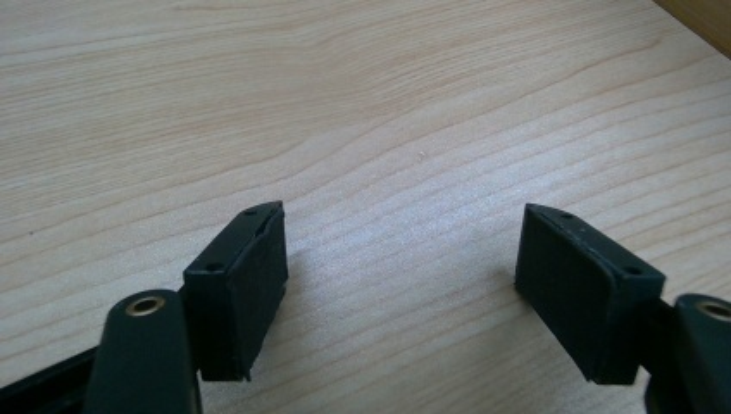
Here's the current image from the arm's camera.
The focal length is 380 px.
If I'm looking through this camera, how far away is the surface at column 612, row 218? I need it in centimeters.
11.7
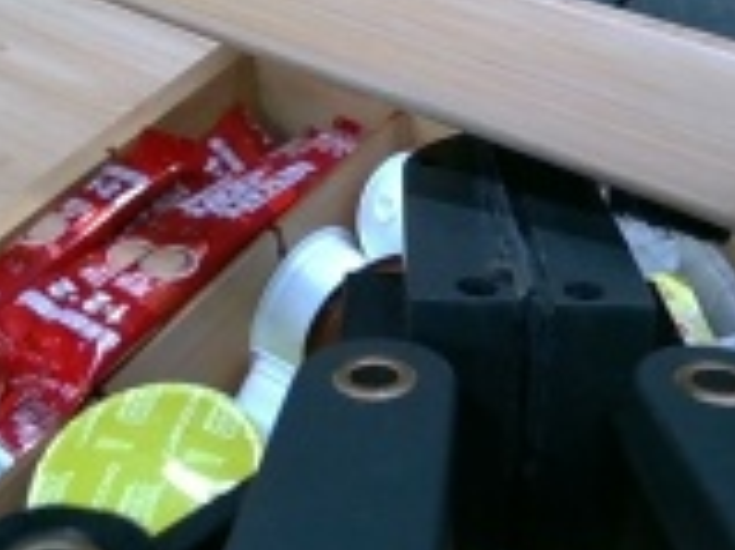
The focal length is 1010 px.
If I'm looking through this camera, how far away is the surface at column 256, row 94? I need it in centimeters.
36.8
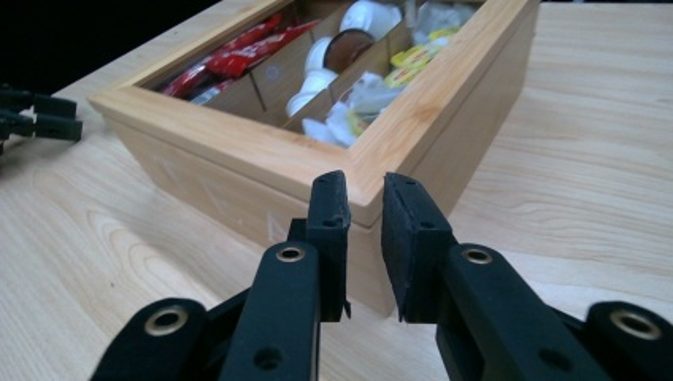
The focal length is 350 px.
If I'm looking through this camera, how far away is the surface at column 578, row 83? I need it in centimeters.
28.1
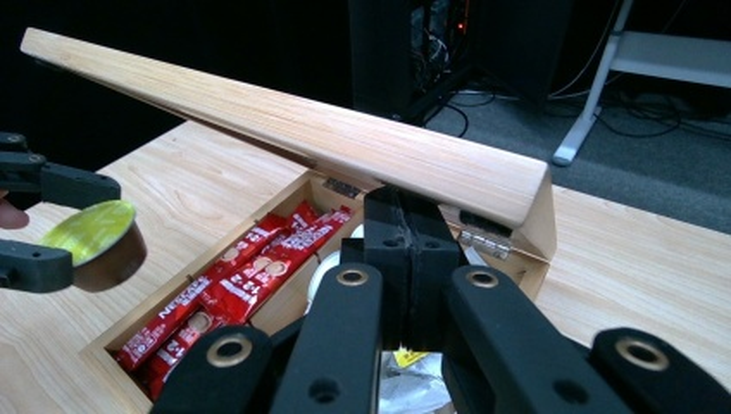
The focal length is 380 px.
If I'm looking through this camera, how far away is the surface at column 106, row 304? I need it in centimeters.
36.4
